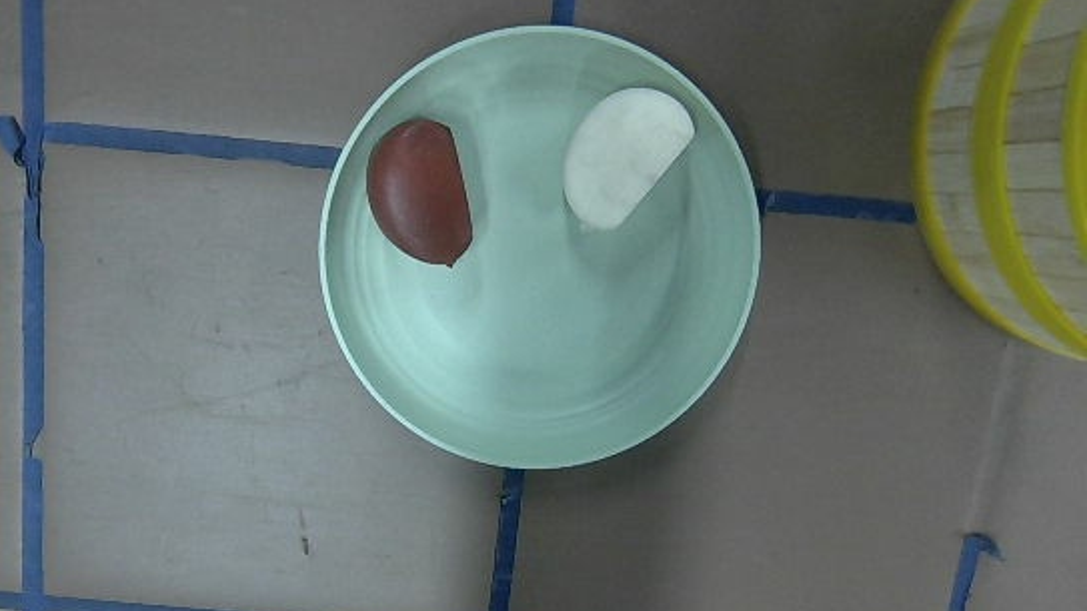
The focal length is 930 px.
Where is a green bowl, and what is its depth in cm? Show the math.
Location: (547, 353)
Opposite edges: (540, 27), (540, 467)
Apparent size = 467 − 27 = 440 px
Actual size ≈ 19.9 cm
Distance from the camera = focal length × actual size / apparent size = 930 × 19.9 / 440 = 42.1 cm
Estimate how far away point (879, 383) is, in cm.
46.1
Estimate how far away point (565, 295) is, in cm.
44.7
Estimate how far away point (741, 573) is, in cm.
48.2
